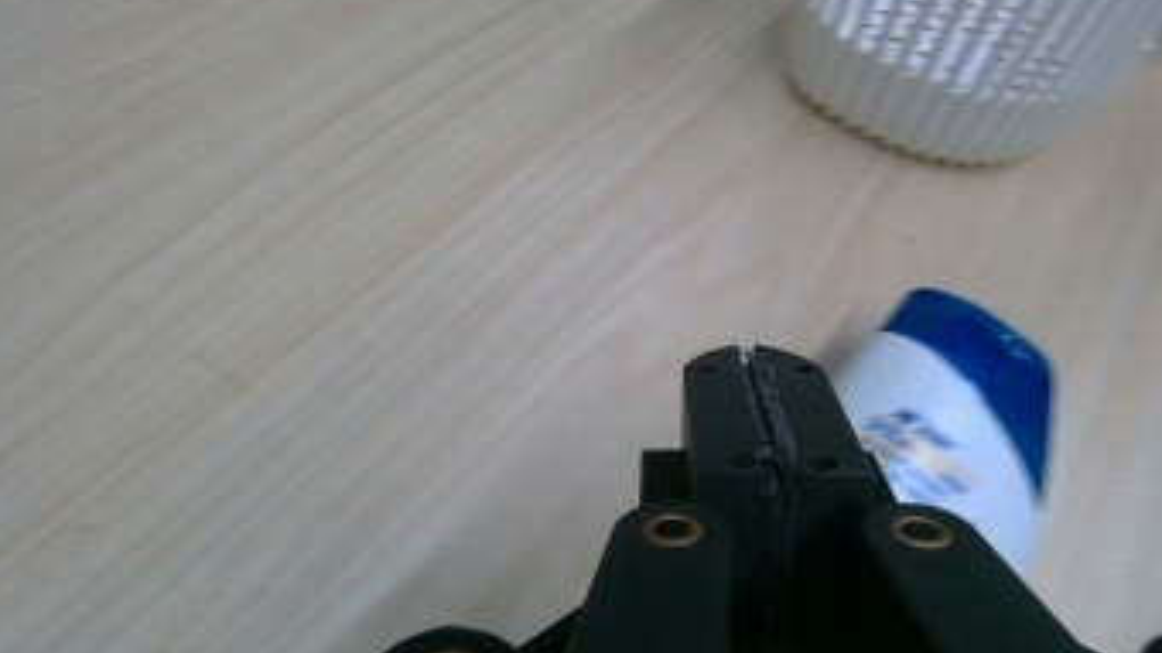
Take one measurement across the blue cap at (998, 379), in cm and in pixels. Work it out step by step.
Real span ≈ 4.4 cm
Endpoints: (918, 292), (1048, 433)
Apparent span = √((1048 − 918)² + (433 − 292)²) = 192 px
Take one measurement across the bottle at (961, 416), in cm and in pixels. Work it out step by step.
Real span ≈ 4.7 cm
Endpoints: (855, 353), (1043, 466)
Apparent span = √((1043 − 855)² + (466 − 353)²) = 219 px
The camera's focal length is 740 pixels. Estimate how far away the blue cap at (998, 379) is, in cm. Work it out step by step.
Distance from the camera = focal length × real span ÷ apparent span = 740 × 4.4 ÷ 192 = 17.0 cm
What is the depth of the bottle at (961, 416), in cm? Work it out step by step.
Distance from the camera = focal length × real span ÷ apparent span = 740 × 4.7 ÷ 219 = 15.9 cm
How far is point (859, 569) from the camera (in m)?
0.07
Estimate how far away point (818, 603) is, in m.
0.08
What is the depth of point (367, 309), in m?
0.19
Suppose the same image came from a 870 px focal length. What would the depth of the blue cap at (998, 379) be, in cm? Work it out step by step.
Distance from the camera = focal length × real span ÷ apparent span = 870 × 4.4 ÷ 192 = 19.9 cm
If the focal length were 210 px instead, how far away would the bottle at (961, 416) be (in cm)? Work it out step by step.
Distance from the camera = focal length × real span ÷ apparent span = 210 × 4.7 ÷ 219 = 4.5 cm
